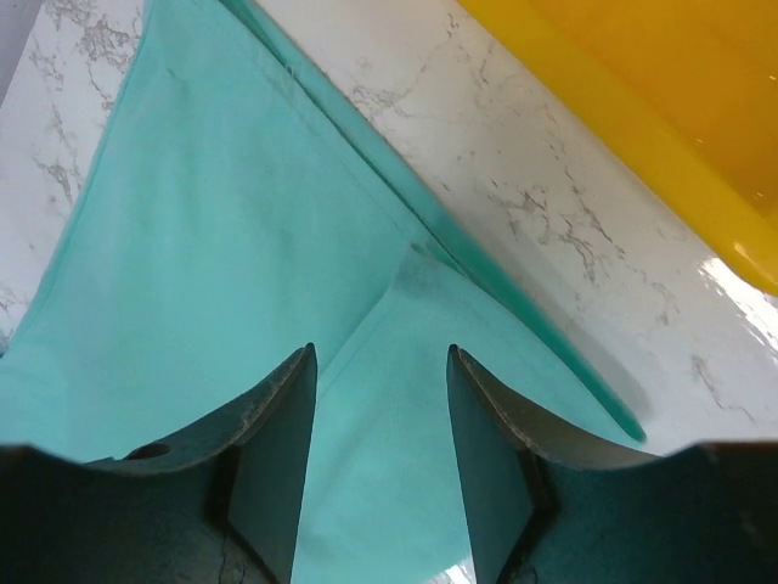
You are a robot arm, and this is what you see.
The along-axis distance from the fingertips to the cloth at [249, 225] works out to 11.5 centimeters.
To be level with the yellow tray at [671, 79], the gripper must still advance 7.7 centimeters.
Laterally, the cloth lies away from the gripper tips by 7.2 centimeters left.
